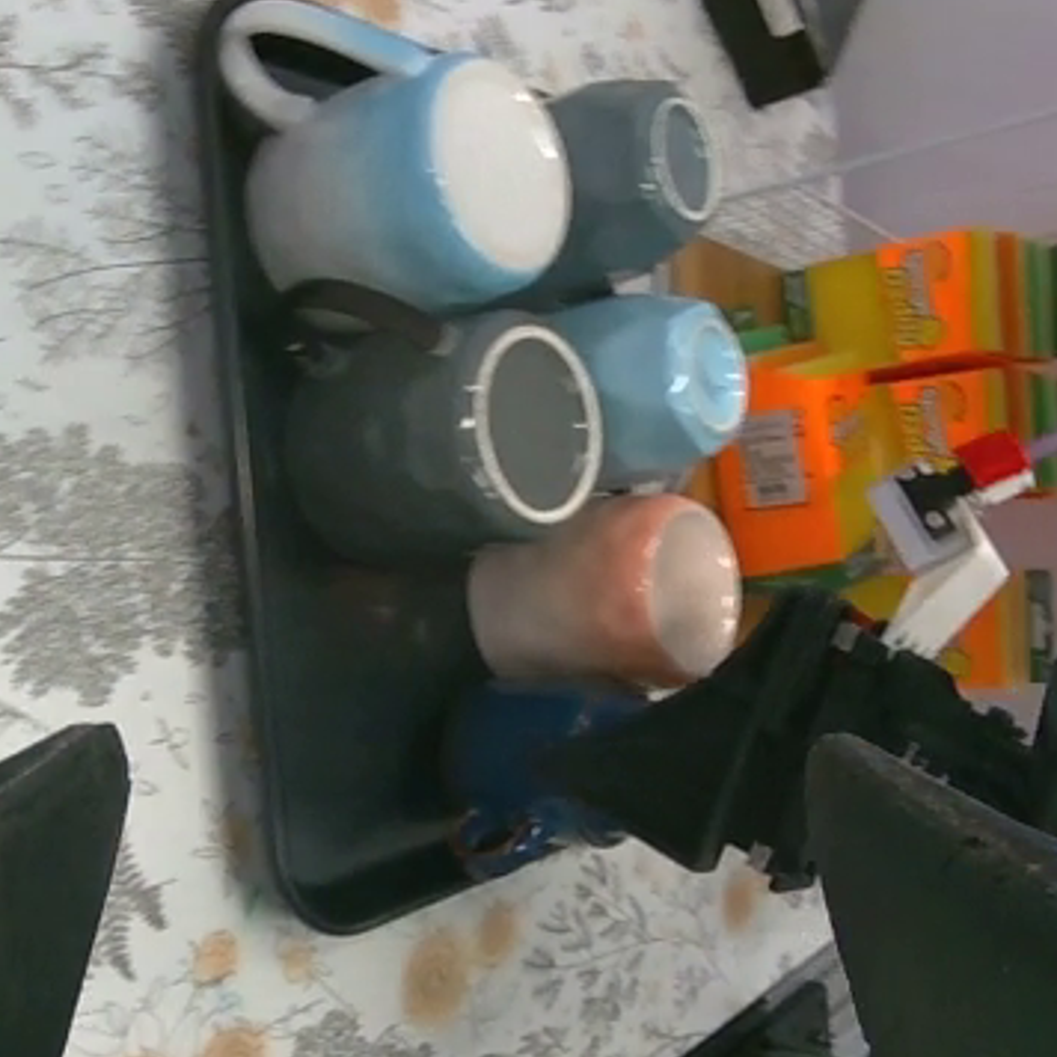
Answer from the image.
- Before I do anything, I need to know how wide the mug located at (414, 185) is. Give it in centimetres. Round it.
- 11 cm
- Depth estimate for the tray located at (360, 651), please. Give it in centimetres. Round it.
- 46 cm
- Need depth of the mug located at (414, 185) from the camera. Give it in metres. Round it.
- 0.38 m
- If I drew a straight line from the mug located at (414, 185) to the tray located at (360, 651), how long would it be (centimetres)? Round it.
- 18 cm
